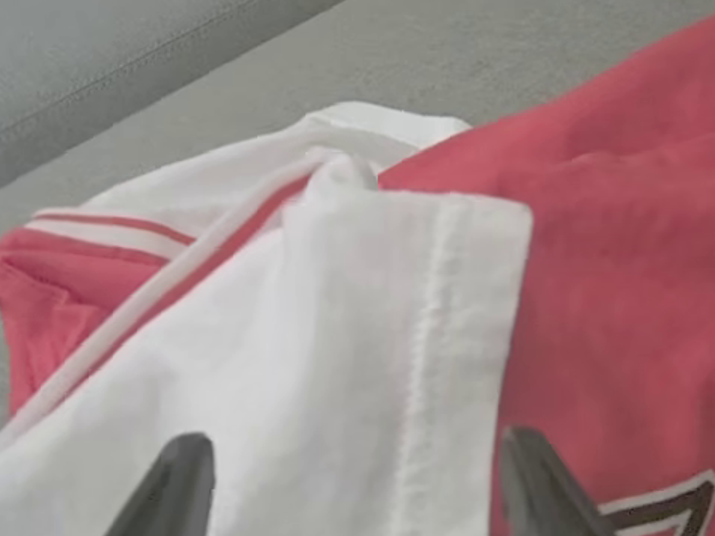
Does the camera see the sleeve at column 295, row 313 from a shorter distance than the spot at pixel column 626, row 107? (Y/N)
Y

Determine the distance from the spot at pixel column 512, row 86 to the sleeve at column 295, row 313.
20 centimeters

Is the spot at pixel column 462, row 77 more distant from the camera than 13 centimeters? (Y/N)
Y

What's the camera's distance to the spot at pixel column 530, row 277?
17 centimeters

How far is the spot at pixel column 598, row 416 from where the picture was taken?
15 centimeters

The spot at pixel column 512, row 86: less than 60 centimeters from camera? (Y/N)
Y

